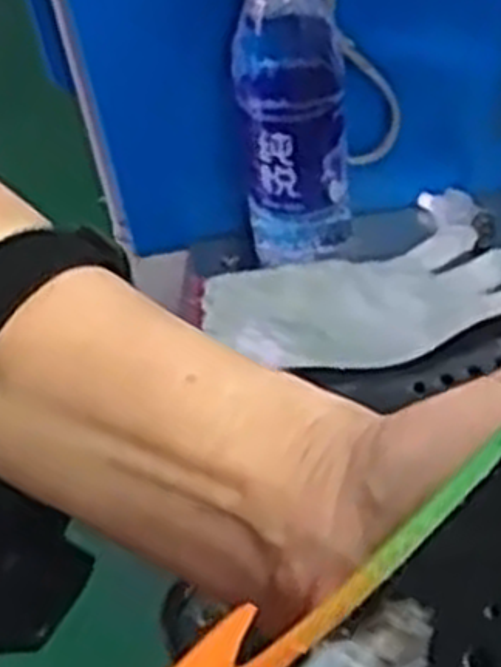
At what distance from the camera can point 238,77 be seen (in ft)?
2.289

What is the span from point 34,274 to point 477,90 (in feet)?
1.669

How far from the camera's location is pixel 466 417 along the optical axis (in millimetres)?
242

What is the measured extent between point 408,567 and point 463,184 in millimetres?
596

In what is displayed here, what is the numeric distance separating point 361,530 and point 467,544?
2.9 cm

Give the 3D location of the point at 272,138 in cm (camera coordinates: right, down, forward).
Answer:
(1.3, -11.2, 69.3)

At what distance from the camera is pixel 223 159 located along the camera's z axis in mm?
750

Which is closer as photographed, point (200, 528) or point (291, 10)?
point (200, 528)

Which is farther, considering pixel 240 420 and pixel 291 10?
pixel 291 10

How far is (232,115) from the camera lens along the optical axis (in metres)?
0.726

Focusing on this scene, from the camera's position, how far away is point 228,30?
0.688m

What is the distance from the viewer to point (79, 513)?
0.310 meters

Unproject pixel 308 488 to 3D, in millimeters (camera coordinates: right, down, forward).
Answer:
(12, 33, 265)

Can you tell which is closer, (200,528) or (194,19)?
(200,528)

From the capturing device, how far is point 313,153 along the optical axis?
0.716 metres

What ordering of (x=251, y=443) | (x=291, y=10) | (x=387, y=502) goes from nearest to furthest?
(x=387, y=502) < (x=251, y=443) < (x=291, y=10)

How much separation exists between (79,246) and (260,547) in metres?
0.104

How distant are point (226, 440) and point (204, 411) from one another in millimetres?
10

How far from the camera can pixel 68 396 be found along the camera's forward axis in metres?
0.301

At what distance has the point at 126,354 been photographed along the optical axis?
0.297 meters

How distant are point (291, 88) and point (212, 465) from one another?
0.490m

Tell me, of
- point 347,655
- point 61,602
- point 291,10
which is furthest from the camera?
point 291,10

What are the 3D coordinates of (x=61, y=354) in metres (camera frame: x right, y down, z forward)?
(-0.047, 0.005, 0.302)
